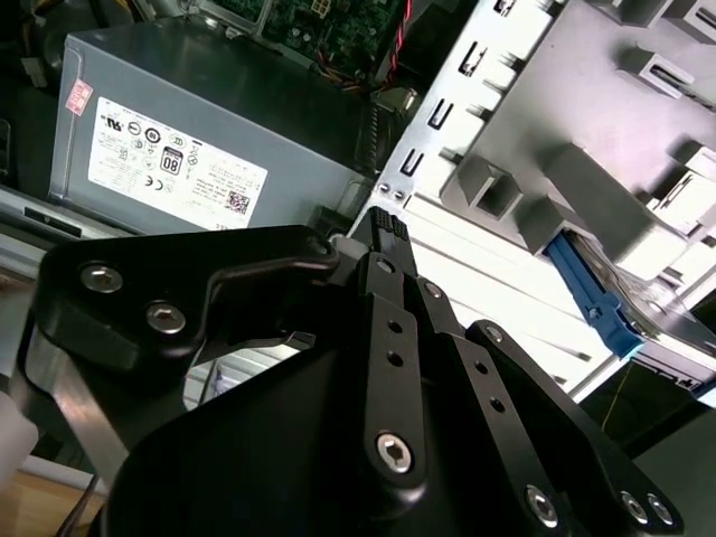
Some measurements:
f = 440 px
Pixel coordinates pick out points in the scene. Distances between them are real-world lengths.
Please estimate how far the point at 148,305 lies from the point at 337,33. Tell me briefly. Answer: 27.8 centimetres or so.
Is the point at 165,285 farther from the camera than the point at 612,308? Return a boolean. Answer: False
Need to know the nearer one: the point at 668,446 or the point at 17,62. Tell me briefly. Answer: The point at 17,62 is closest.
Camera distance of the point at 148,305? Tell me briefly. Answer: Roughly 7.3 centimetres.
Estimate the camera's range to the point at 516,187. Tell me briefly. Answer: I'd say 33.2 centimetres.
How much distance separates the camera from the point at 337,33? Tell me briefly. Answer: It's roughly 29.6 centimetres from the lens.
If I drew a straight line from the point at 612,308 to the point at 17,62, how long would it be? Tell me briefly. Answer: Roughly 43.6 centimetres in a straight line.
